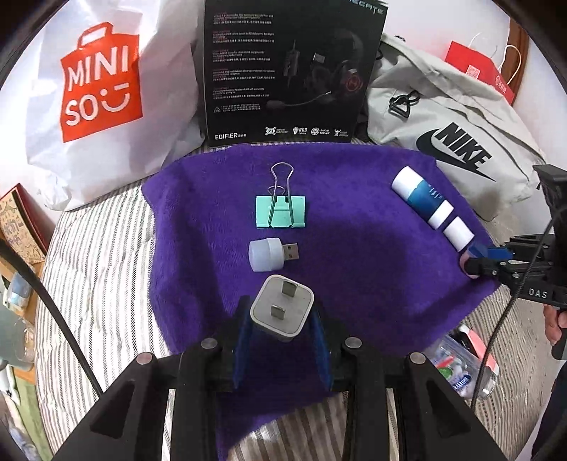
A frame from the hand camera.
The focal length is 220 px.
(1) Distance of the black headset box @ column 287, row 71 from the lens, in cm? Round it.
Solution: Close to 19 centimeters.
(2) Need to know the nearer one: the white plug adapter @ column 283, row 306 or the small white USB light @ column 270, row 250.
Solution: The white plug adapter is nearer the lens.
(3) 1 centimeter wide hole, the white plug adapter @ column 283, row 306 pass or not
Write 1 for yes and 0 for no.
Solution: 0
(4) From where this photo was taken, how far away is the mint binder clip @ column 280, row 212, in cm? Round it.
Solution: 18 centimeters from the camera.
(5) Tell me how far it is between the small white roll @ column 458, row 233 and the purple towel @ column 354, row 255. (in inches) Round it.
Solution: Straight line: 5 inches.
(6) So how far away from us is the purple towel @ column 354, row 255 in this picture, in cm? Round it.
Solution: 18 centimeters or so.
